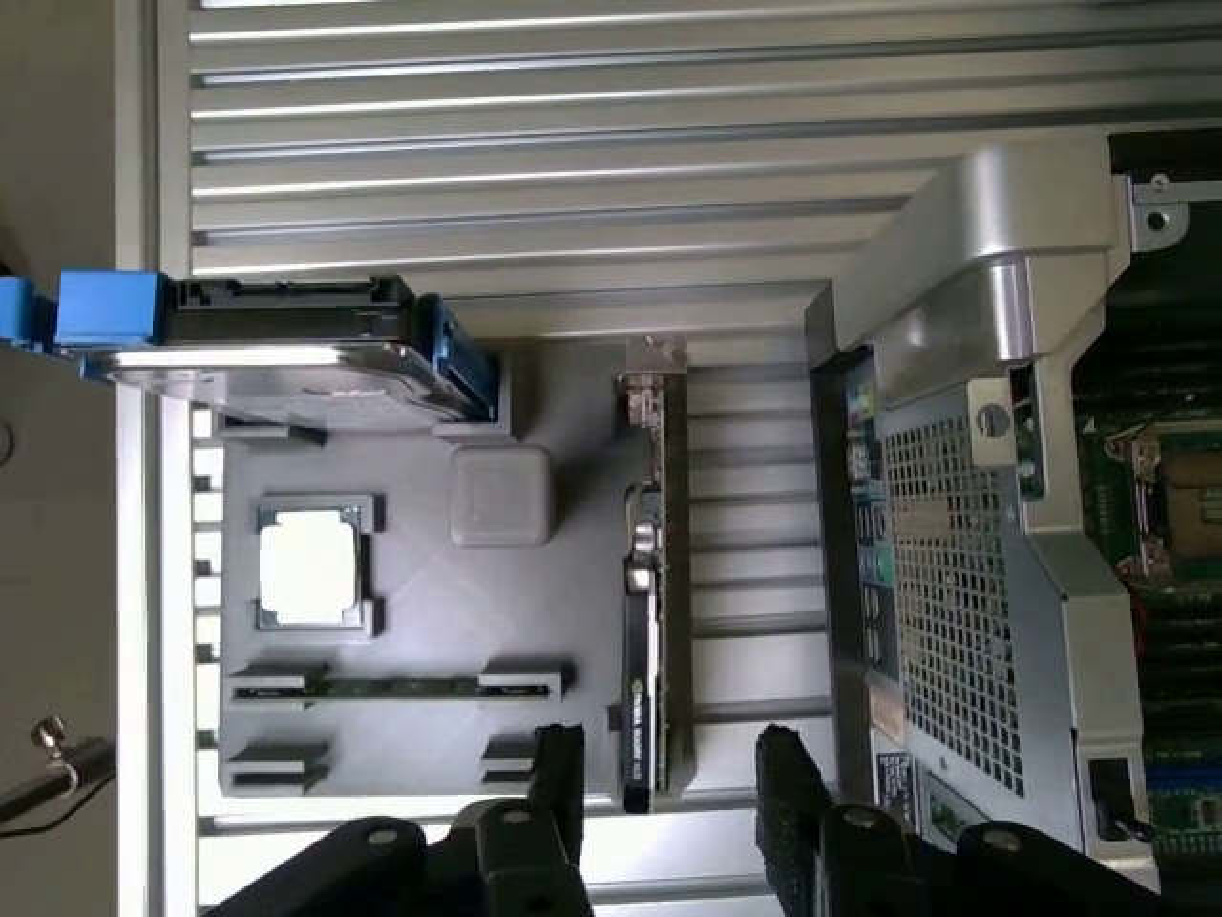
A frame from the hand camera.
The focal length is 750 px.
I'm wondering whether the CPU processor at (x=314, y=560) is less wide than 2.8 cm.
No
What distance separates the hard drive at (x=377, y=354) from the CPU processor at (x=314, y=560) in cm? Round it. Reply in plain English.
Close to 16 cm.
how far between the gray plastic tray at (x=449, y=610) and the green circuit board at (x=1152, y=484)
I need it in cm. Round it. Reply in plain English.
32 cm or so.
